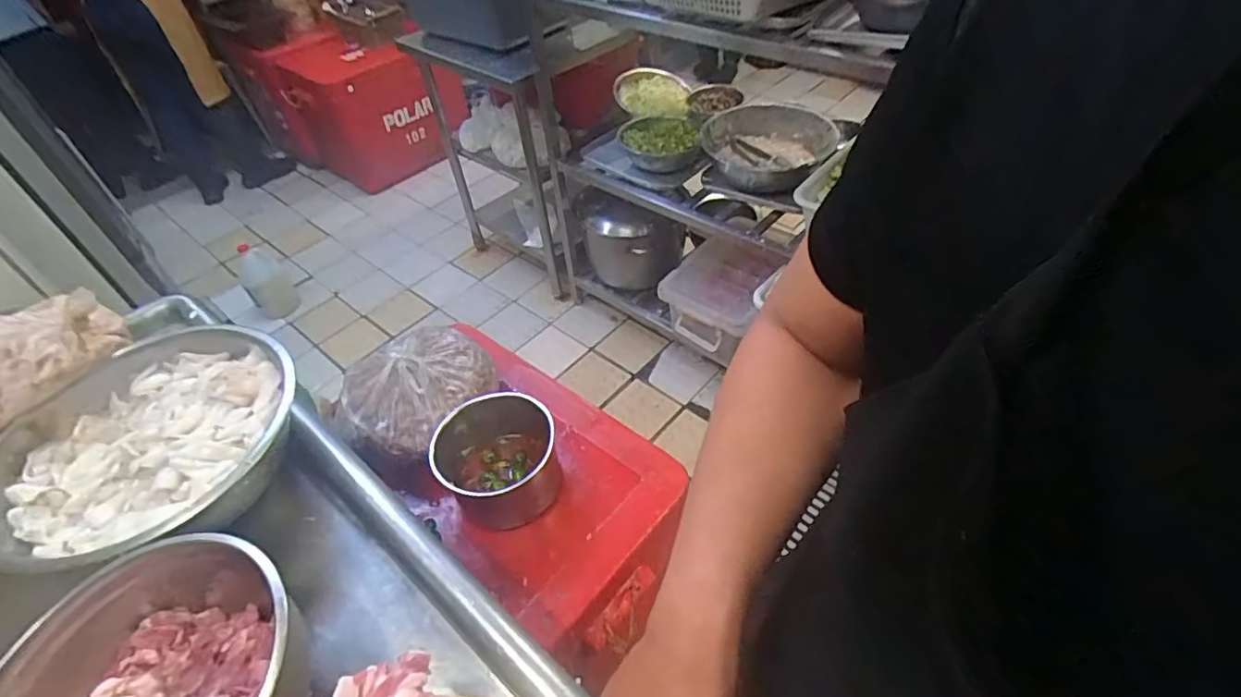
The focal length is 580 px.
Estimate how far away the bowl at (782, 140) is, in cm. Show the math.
Edge pixels: (700, 142), (840, 142)
Actual span ≈ 36.6 cm
Apparent span = 840 - 700 = 140 px
Depth = focal length × actual span / apparent span = 580 × 36.6 / 140 = 151.6 cm
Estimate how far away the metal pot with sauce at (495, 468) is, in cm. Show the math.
Edge pixels: (495, 392), (495, 530)
Actual span ≈ 22.5 cm
Apparent span = 530 - 392 = 138 px
Depth = focal length × actual span / apparent span = 580 × 22.5 / 138 = 94.6 cm
